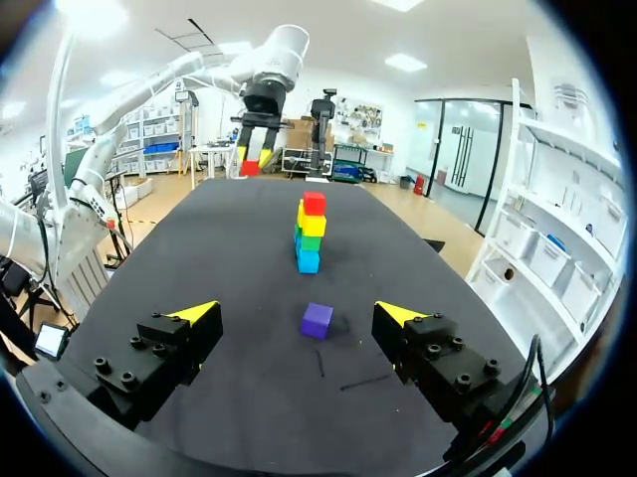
Q: Report the depth difference of the surface at x=449, y=83 with respect to the surface at x=276, y=303. Use m. A rough figure will do. Answer in JSON.
A: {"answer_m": 2.6}
Q: What is the depth value of the surface at x=353, y=178? Use m. A rough figure will do. Answer in JSON.
A: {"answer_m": 4.3}
Q: how far is the surface at x=449, y=83 from the surface at x=276, y=303 in real life
Use m. A rough figure will do. Answer in JSON.
A: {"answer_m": 5.2}
Q: Q: distance between the surface at x=390, y=162 and the surface at x=358, y=180? Use m. A rough figure will do. Answer in JSON.
A: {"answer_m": 1.1}
Q: distance camera the surface at x=390, y=162
Use m. A rough figure will do. Answer in JSON.
A: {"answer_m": 4.6}
Q: What's the camera's distance to the surface at x=358, y=180? Use m. A rough figure will do. Answer in JSON.
A: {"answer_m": 4.3}
Q: What is the depth value of the surface at x=313, y=267? Use m. A rough figure will do. Answer in JSON.
A: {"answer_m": 0.3}
Q: Tell me if the surface at x=191, y=337 is beyond 0.15 m from the camera. Answer in JSON.
A: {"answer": false}
